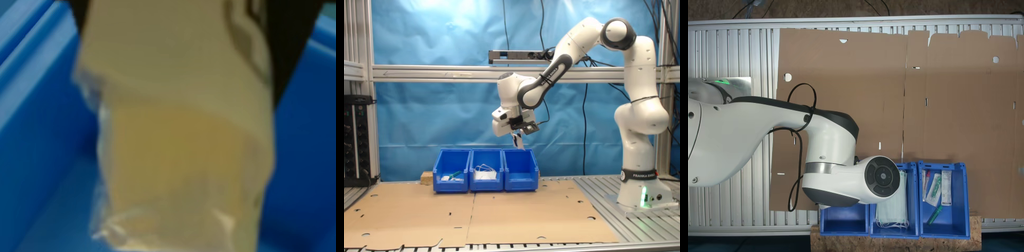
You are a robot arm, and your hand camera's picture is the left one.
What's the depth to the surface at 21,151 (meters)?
0.230 m
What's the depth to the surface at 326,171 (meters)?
0.289 m
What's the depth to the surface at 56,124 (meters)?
0.261 m
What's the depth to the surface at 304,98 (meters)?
0.267 m
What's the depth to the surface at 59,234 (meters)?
0.309 m
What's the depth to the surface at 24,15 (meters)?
0.221 m
